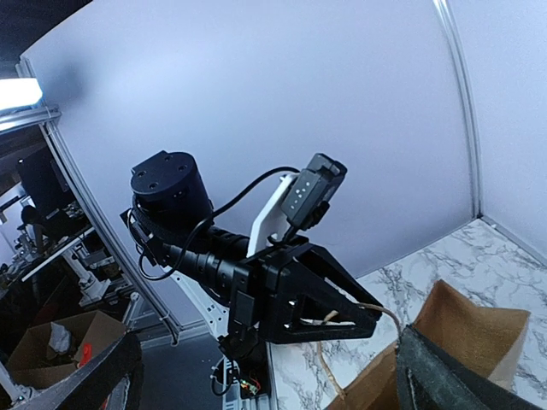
Tell me: the point at (251, 272) or the point at (311, 356), which is nearer the camera?
a: the point at (251, 272)
b: the point at (311, 356)
a
Distance from camera: which is greater, the point at (47, 125) or the point at (397, 356)?
a: the point at (397, 356)
b: the point at (47, 125)
b
The point at (125, 286) nearer to the lens than the point at (208, 49)?
a: Yes
b: No
b
Say the depth of the point at (378, 88).
a: 345 mm
b: 640 mm
b
What is the direct line distance between the point at (125, 286) and the point at (397, 356)?
a: 1384 mm
b: 2818 mm
a
What distance is there between the point at (378, 88) and the point at (208, 49)?
a: 859 mm
b: 404 mm
b
how far is the point at (311, 356) from the point at (251, 272) in real life
a: 1071 mm
b: 243 mm
c: 510 mm
c
